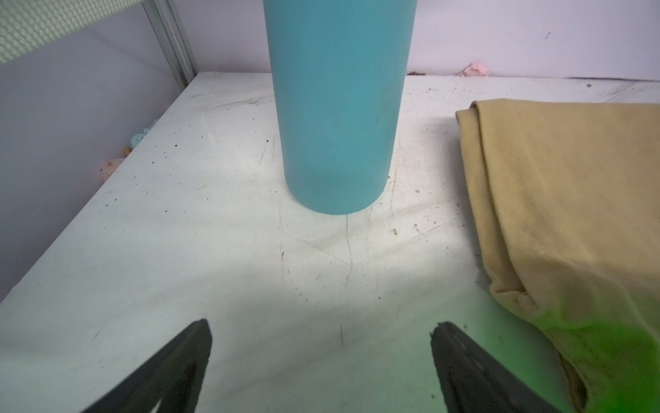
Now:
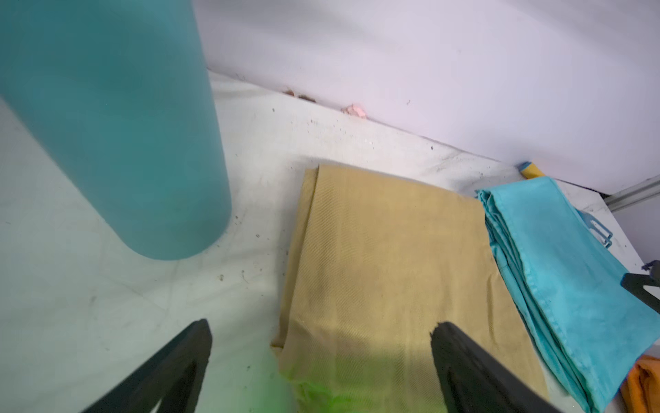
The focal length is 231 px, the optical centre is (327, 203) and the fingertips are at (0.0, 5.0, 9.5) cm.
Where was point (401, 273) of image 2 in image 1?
[644, 202]
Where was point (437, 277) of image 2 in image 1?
out of view
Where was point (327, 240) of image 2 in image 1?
[520, 170]
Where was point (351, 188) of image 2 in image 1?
[524, 116]
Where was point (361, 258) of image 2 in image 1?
[576, 188]
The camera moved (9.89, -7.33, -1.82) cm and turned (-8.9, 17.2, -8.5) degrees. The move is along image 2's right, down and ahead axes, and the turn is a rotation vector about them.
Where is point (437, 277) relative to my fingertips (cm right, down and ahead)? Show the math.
In image 1: out of view, so can't triangulate
Depth ≈ 25.7 cm
Right of the camera ≈ 12.3 cm
Down from the camera ≈ 7.7 cm
From the fingertips = (right, down, depth) - fingertips = (12.3, 7.7, 25.7) - (0.0, 5.0, 9.5) = (12.3, 2.7, 16.2) cm
Between the fingers? no
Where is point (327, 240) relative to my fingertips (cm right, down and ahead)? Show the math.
In image 1: (520, 170)
Lens distortion: small
With the camera's turn undone = (520, 170) rotated by (8.9, -17.2, 8.5) degrees = (431, 162)
Disparity in x = 431 - 327 = 104 px
Pixels from centre = 431 - 327 = 104 px
Depth = (focal length * move right - pixels from centre * move ahead) / disparity = (231 * 9.89 - 104 * (-1.82)) / 104 = (2284.59 - (-189.28)) / 104 = 2473.87 / 104 = 23.8 cm
Right of the camera ≈ 0.1 cm
Down from the camera ≈ 3.5 cm
From the fingertips = (right, down, depth) - fingertips = (0.1, 3.5, 23.8) - (0.0, 5.0, 9.5) = (0.1, -1.5, 14.3) cm
Between the fingers? no
